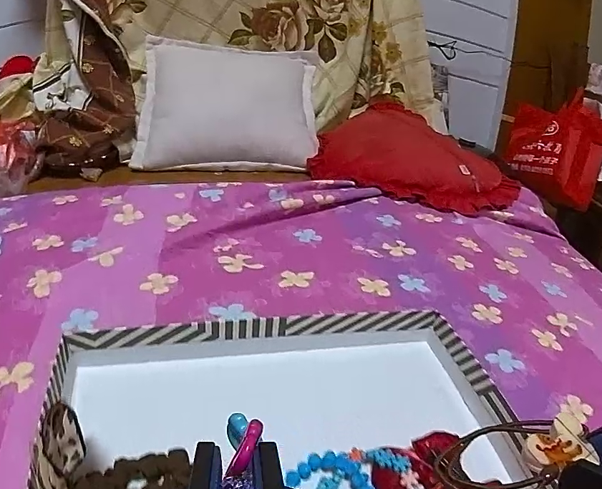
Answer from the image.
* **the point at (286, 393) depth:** 32.2 centimetres
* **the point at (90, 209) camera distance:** 60.2 centimetres
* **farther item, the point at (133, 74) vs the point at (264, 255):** the point at (133, 74)
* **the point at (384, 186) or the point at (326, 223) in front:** the point at (326, 223)
